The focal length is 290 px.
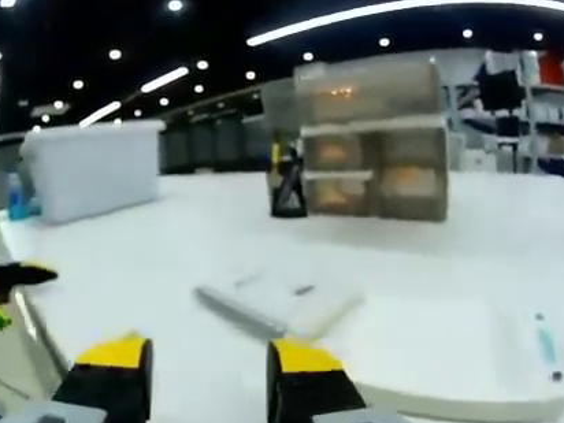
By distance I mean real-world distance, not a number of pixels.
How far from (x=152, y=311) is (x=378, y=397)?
0.609 ft

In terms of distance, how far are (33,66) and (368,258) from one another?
4.99m

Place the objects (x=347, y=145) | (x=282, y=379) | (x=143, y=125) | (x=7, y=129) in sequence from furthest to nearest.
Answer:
(x=7, y=129)
(x=143, y=125)
(x=347, y=145)
(x=282, y=379)

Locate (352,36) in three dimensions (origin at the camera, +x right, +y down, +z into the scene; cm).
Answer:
(140.6, -300.1, 434.6)

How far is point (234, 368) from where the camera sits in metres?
0.15

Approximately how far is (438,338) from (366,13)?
3.99 metres

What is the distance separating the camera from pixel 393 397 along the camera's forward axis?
110mm

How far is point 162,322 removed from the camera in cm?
19.9

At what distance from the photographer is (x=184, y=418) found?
0.11 meters

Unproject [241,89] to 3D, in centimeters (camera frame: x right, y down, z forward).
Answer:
(-72.3, -242.7, 539.6)

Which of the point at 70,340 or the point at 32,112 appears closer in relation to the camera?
the point at 70,340

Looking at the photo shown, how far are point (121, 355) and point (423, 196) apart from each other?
0.40 m

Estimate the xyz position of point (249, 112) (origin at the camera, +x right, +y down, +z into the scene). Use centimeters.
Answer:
(-58.3, -194.4, 548.9)

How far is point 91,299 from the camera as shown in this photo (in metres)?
0.23

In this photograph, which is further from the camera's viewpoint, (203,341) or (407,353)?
(203,341)

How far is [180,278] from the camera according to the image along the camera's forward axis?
0.28 metres

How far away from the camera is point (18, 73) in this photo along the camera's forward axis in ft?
8.85

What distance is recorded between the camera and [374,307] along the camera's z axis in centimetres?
18.7

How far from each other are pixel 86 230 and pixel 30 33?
375.6cm

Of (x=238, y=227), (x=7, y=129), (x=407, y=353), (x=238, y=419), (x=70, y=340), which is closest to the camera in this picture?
(x=238, y=419)

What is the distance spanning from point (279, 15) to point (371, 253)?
4141 mm

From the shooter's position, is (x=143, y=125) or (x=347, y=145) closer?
(x=347, y=145)

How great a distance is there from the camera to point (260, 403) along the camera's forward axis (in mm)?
125
